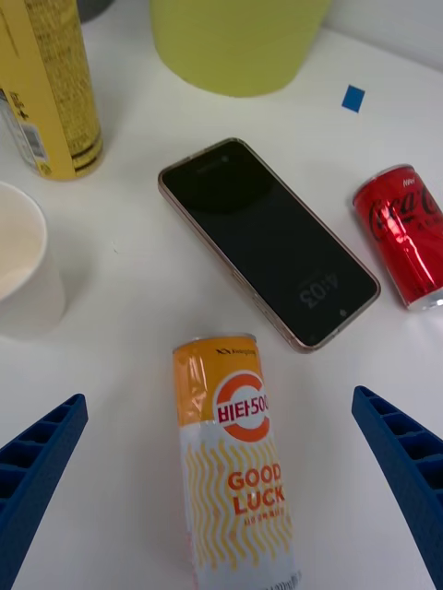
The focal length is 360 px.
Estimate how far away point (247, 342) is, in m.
0.205
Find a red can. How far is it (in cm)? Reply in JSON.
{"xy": [402, 234], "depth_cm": 26.3}
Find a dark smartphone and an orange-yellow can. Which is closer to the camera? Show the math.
Dark smartphone: at (266, 241), depth: about 24.4 cm
Orange-yellow can: at (233, 453), depth: about 17.6 cm
Depths: 17.6 < 24.4
Answer: orange-yellow can
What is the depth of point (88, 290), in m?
0.253
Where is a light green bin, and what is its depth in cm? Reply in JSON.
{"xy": [234, 41], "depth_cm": 30.3}
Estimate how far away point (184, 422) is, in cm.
19.2
